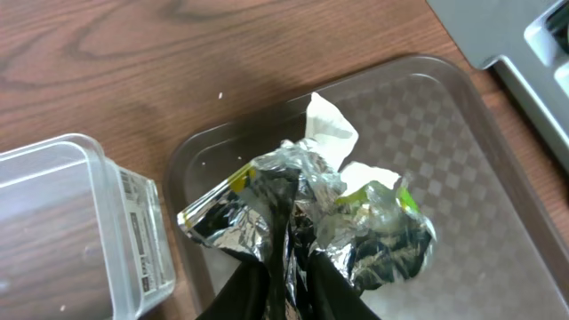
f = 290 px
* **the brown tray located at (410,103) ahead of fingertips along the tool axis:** 205 mm
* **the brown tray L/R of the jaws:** right
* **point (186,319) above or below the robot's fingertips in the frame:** below
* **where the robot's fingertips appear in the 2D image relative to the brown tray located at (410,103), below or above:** below
